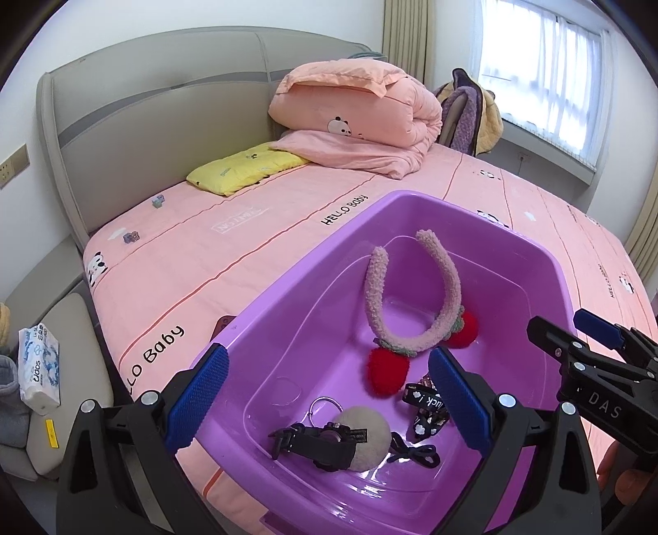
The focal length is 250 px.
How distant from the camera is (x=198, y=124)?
695 mm

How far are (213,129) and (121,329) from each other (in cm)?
77.4

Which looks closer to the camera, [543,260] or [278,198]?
[543,260]

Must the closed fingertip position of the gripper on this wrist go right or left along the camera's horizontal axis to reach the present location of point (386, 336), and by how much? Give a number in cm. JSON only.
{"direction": "right", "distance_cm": 7.2}

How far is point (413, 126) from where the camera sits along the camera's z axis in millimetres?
813

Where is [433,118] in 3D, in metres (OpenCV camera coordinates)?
(0.527, -0.796, 1.020)

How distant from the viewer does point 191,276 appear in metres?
0.435

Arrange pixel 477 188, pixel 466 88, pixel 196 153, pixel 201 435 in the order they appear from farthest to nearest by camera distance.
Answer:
pixel 466 88 → pixel 477 188 → pixel 196 153 → pixel 201 435

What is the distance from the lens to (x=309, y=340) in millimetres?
234

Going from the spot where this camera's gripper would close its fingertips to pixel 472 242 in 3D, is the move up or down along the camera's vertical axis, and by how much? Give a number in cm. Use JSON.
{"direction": "up", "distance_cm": 8.0}

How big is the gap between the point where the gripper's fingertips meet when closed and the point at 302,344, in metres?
0.102

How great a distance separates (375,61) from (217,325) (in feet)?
3.034

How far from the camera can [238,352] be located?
14.5 centimetres

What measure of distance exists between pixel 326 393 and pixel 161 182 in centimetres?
85.8

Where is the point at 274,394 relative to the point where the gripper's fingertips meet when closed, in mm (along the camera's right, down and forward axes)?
(-49, 71, 74)

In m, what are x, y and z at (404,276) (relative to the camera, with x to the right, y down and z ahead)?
(0.119, 0.002, 0.392)

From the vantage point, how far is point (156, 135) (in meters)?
0.592

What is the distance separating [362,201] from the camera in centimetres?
69.5

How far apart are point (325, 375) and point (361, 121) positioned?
82.4 centimetres

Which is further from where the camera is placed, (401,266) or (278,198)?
(278,198)

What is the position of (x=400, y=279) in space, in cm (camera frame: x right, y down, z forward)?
(11.5, 0.6, 39.7)

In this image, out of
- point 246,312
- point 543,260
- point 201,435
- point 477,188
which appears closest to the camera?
point 201,435

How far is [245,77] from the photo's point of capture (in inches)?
29.24

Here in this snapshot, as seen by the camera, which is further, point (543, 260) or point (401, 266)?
point (401, 266)

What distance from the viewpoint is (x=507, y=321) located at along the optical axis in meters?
0.302

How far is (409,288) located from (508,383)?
22.1 centimetres

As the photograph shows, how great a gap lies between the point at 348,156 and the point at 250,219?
0.467 metres
